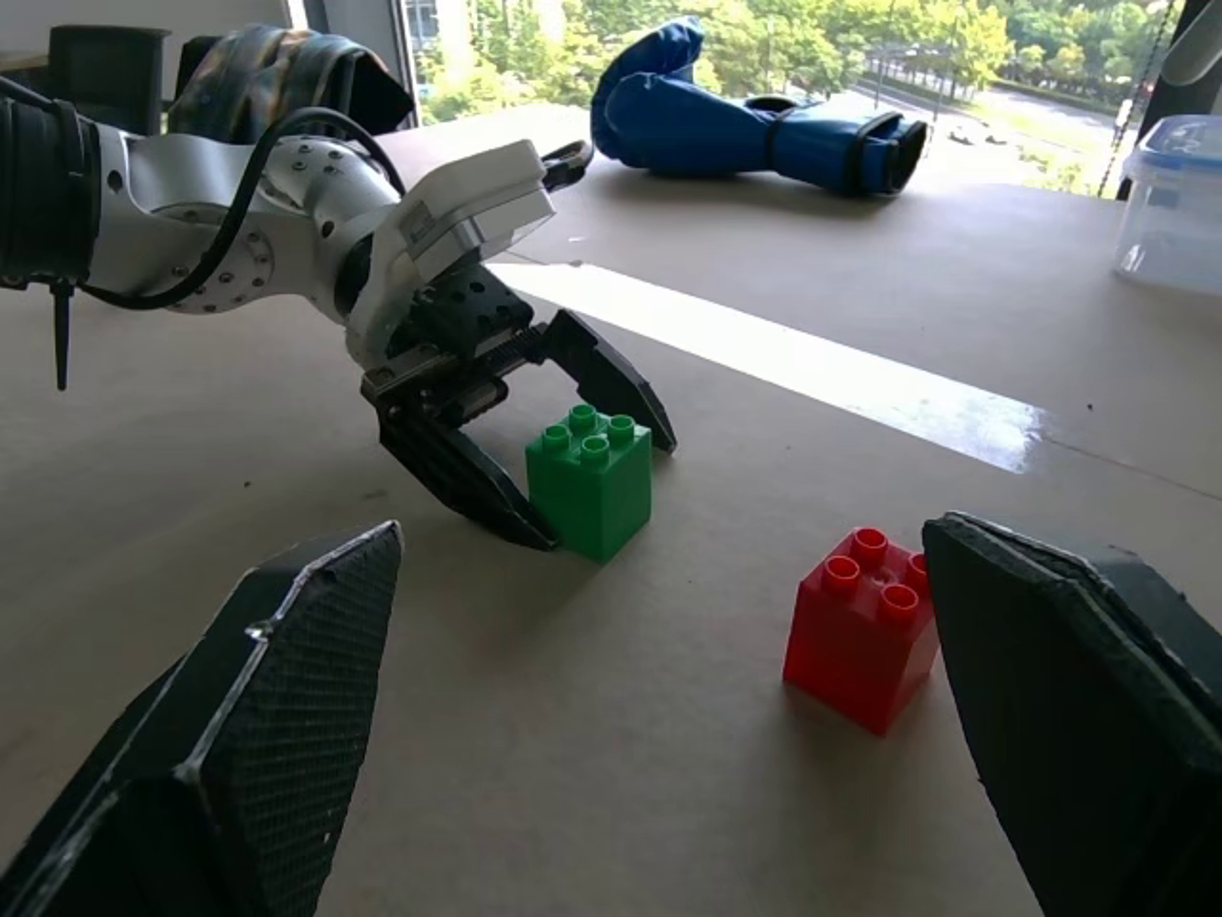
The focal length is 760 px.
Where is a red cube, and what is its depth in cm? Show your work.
Location: (863, 639)
Edge pixels: (823, 700), (910, 550)
Apparent size = √((910 - 823)² + (700 - 550)²) = 173 px
Actual size ≈ 4.6 cm
Depth = focal length × actual size / apparent size = 760 × 4.6 / 173 = 20.2 cm
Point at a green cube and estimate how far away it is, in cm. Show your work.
Location: (587, 467)
Edge pixels: (589, 405), (589, 556)
Apparent size = 556 - 405 = 151 px
Actual size ≈ 5.1 cm
Depth = focal length × actual size / apparent size = 760 × 5.1 / 151 = 25.7 cm
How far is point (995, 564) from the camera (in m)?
0.080
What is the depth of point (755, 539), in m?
0.259
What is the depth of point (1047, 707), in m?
0.072
